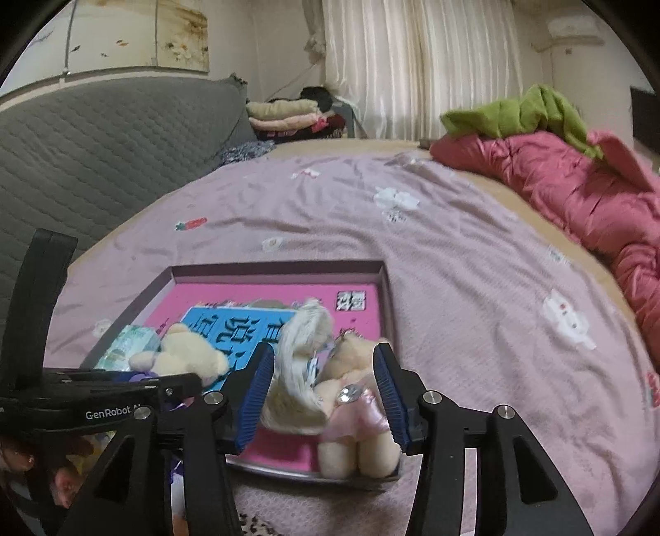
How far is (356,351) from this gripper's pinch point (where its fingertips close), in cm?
4.4

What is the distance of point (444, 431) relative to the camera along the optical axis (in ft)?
0.189

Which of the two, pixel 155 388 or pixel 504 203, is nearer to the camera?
pixel 155 388

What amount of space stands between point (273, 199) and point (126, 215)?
0.551 meters

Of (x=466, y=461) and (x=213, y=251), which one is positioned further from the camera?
(x=213, y=251)

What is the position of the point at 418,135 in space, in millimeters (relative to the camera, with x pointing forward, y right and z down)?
(2239, 984, -1554)

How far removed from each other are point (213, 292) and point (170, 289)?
0.079 meters

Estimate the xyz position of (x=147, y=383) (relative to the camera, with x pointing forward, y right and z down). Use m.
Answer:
(0.117, -0.108, 0.061)

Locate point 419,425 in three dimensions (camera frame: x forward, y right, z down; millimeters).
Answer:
(66, 29, 44)

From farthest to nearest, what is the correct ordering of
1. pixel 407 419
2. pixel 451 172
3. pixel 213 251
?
1. pixel 451 172
2. pixel 213 251
3. pixel 407 419

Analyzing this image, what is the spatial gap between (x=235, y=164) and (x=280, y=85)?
6.370ft

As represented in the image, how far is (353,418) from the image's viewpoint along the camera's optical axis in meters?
0.129

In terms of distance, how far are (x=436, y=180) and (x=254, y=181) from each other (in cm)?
48.8

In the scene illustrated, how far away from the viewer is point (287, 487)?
12.2cm

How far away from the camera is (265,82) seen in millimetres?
2015

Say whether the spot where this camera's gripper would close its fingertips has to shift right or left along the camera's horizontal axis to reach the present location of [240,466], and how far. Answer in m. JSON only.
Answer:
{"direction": "left", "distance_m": 0.049}

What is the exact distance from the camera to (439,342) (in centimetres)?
21.1

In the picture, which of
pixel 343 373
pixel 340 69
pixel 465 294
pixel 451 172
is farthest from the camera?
pixel 340 69

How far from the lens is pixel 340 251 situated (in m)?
0.347

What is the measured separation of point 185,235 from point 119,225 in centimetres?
41.5

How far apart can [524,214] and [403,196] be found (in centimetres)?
33.1

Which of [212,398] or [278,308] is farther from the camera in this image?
[278,308]

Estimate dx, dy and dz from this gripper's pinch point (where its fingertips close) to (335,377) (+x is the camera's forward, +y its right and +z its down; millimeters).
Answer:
(35, 5, 28)

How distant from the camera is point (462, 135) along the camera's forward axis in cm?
71.6

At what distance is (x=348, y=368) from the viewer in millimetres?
163

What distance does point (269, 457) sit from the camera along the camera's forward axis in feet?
0.462

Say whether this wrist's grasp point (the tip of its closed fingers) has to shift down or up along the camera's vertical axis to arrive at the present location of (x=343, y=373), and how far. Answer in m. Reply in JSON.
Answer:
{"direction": "down", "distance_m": 0.024}
